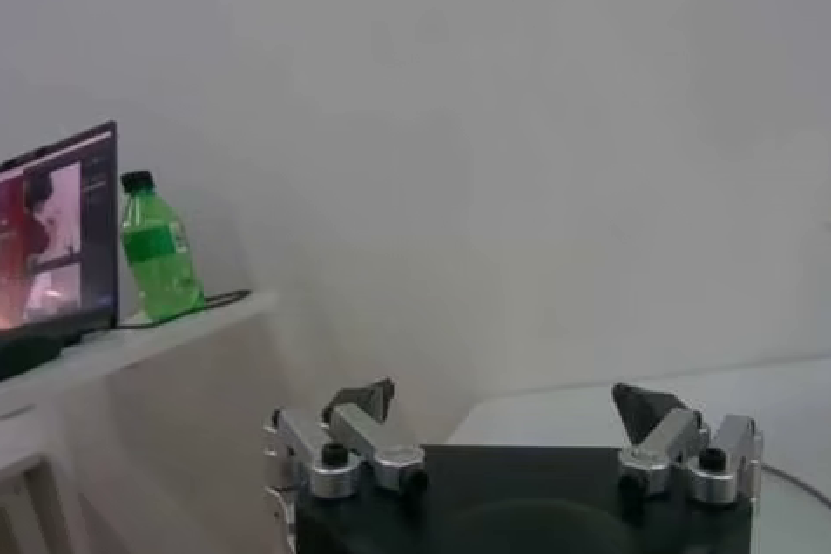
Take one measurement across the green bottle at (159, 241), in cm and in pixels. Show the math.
True span ~ 6.6 cm
Edge pixels: (124, 253), (185, 234)
Span in pixels = sqrt((185 - 124)**2 + (253 - 234)**2) = 64 px
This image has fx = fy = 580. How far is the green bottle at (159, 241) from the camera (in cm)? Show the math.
Distance = focal length * true span / span in pixels = 580 * 6.6 / 64 = 59.8 cm
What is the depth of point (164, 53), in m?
0.840
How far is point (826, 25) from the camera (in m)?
0.554
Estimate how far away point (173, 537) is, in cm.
103.8
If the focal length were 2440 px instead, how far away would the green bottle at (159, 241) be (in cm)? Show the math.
Distance = focal length * true span / span in pixels = 2440 * 6.6 / 64 = 251.6 cm
